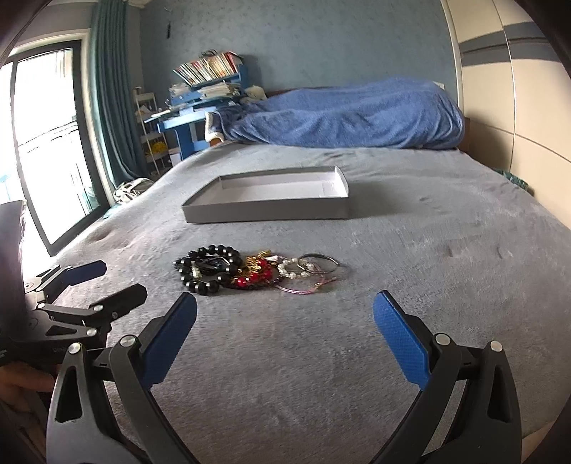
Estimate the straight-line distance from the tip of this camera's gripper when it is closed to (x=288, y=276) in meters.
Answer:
0.100

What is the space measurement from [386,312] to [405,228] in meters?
0.246

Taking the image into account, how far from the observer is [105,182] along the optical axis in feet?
5.148

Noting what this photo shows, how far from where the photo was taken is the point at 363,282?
217mm

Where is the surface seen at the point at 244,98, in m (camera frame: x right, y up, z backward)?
(-0.323, 1.138, -1.574)

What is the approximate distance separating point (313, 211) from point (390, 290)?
0.177m

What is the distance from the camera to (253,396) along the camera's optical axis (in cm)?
12.7

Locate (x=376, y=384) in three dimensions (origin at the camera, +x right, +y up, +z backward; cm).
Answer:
(6.8, -10.9, -12.1)

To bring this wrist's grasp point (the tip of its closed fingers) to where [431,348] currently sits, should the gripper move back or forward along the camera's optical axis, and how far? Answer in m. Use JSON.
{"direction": "back", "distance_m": 0.070}

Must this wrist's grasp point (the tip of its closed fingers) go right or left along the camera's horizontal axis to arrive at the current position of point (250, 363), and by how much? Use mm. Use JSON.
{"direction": "left", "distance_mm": 27}

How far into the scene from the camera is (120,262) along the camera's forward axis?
0.983 feet

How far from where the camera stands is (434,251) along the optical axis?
0.787 feet

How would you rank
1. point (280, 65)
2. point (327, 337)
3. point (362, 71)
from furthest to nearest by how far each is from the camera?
1. point (280, 65)
2. point (362, 71)
3. point (327, 337)

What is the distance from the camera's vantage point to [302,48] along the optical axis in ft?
4.383

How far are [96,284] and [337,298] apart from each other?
1.162 ft

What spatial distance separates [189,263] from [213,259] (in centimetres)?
3.3

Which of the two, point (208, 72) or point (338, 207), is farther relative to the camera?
point (208, 72)

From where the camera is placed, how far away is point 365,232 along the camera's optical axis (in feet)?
0.988

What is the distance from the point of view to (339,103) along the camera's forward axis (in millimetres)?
1027

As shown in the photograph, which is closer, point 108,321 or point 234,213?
point 108,321

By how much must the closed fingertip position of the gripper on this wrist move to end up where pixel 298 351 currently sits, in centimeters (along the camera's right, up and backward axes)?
(1.1, -5.8, -3.0)

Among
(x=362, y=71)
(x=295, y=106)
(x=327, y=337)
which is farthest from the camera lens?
(x=362, y=71)

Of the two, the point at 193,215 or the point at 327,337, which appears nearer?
the point at 327,337

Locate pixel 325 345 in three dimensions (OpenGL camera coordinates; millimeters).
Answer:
(35, -90, -160)

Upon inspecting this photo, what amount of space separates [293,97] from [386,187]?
106.6cm

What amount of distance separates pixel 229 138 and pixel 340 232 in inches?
40.48

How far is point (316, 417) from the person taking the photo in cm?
10.9
